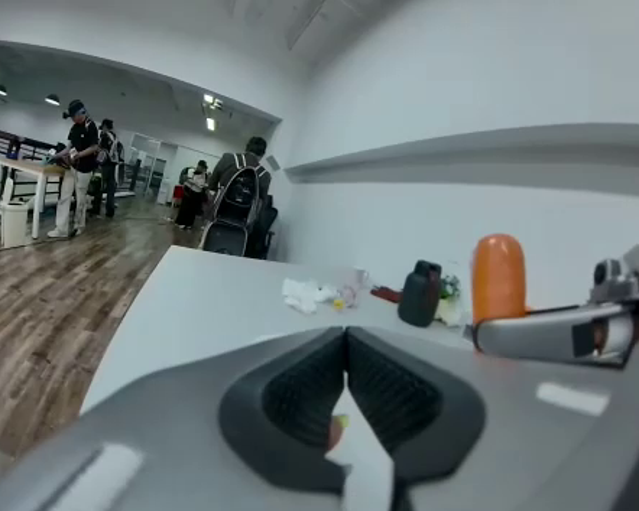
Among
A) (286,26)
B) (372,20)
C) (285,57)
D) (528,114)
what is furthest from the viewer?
(285,57)

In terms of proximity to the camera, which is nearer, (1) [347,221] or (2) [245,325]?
(2) [245,325]

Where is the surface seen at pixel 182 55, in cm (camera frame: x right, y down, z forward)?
(-158.9, -211.8, 160.1)

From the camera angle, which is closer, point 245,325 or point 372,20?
point 245,325

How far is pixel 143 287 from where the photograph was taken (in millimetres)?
466

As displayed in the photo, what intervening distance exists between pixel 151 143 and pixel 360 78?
4.636 m

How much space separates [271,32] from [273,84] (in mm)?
750

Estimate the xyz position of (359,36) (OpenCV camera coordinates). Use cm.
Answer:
(33.5, -202.2, 139.6)

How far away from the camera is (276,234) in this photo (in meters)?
2.620

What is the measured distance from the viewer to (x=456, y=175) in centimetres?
81.3

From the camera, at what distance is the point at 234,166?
4.910 feet

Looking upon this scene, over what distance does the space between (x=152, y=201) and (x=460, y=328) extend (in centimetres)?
547.2

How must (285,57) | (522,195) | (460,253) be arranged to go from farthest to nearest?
(285,57) > (460,253) > (522,195)

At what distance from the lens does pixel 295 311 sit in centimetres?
62.2

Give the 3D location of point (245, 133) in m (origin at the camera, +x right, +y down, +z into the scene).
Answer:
(-1.706, -2.651, 4.258)

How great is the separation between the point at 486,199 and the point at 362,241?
0.741 meters

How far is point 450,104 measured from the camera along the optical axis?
67.4cm

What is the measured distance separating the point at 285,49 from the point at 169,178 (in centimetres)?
340.0

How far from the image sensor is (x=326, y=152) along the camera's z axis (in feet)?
5.134

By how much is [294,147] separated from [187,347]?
2.326 m

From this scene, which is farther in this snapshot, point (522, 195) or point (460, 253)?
point (460, 253)

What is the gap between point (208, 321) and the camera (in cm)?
45.5

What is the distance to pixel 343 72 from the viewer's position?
1540 millimetres
